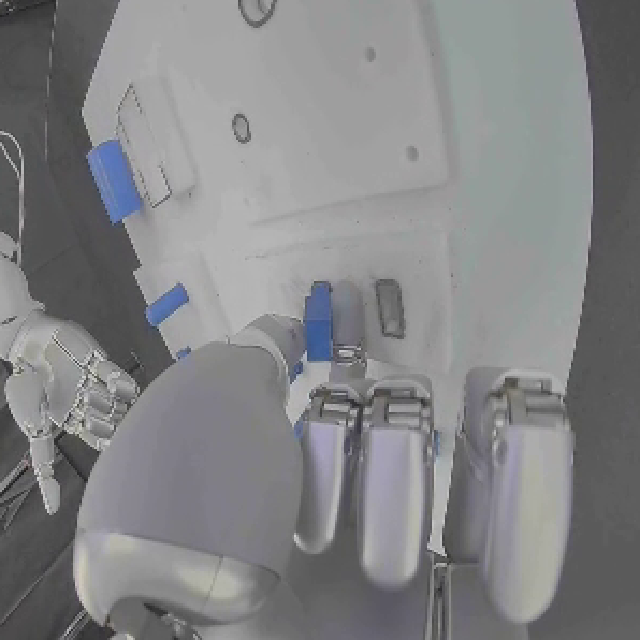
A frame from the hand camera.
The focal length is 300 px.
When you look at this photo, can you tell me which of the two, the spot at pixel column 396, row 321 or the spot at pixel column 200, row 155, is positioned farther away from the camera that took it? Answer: The spot at pixel column 200, row 155
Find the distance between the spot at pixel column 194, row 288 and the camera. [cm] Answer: 22.2 centimetres
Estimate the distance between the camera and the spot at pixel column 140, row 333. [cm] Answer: 49.1 centimetres
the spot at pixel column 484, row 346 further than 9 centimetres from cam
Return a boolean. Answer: True
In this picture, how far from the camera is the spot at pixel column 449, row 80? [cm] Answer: 8.4 centimetres
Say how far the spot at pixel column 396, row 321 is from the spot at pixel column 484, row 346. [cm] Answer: 4.1 centimetres
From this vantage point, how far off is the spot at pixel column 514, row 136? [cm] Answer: 8.0 centimetres
